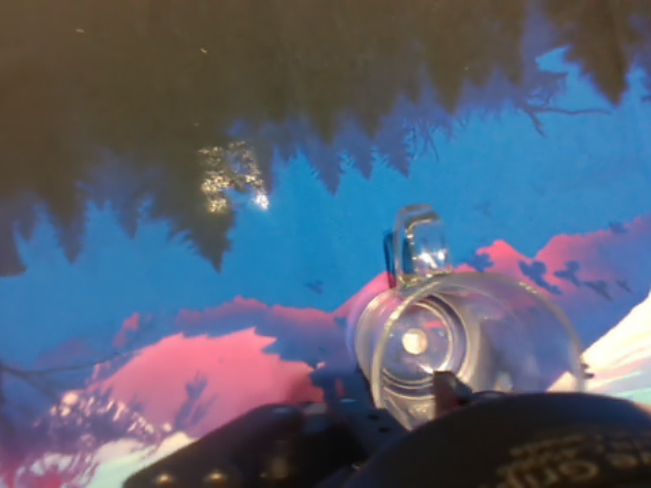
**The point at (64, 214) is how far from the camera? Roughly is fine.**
The camera depth at the point at (64, 214) is 0.38 m.

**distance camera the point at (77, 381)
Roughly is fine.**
Relative to the camera, the point at (77, 381) sits at a depth of 0.38 m.

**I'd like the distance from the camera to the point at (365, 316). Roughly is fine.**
Measured from the camera, the point at (365, 316) is 0.39 m away.

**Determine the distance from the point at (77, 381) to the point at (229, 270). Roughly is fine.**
As the crow flies, the point at (77, 381) to the point at (229, 270) is 0.12 m.

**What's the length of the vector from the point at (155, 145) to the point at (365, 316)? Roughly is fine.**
The straight-line distance between the point at (155, 145) and the point at (365, 316) is 0.17 m.

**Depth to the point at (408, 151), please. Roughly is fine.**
From the viewpoint of this photo, the point at (408, 151) is 0.40 m away.

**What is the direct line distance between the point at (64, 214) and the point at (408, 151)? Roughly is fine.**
The 3D distance between the point at (64, 214) and the point at (408, 151) comes to 0.22 m.

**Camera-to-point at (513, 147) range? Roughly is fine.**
The z-distance from the camera to the point at (513, 147) is 0.41 m.

